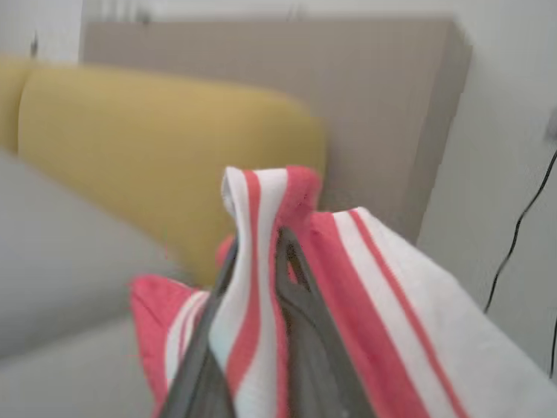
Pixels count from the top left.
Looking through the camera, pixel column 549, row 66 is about 85.1 cm away.
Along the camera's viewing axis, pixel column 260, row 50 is 100.2 cm out.
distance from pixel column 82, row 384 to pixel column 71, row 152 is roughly 92.5 cm
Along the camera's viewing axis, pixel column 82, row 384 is 28.1 cm out.
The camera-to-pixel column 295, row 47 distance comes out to 93.7 cm.
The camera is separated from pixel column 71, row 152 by 102.9 cm.
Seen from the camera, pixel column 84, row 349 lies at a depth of 32.9 cm.
